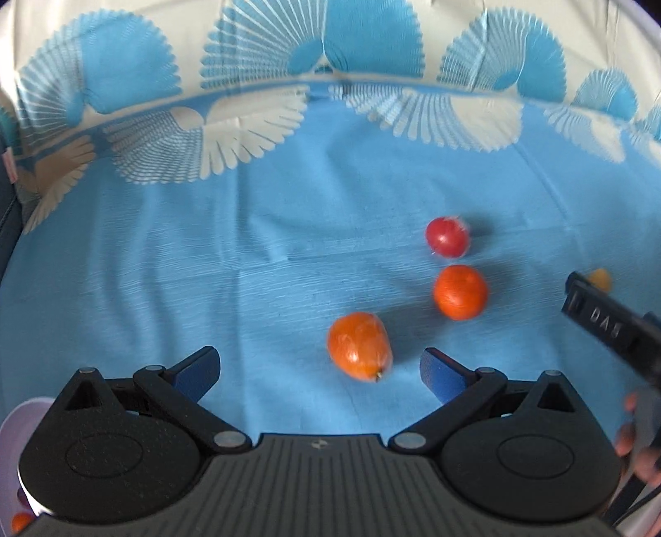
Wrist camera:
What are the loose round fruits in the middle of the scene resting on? They are resting on a blue cloth-like covering.
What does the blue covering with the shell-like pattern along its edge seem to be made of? Fabric or thin plastic
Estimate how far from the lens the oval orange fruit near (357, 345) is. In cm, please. 16.3
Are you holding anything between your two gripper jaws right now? No, your jaws are open and there is nothing gripped between them.
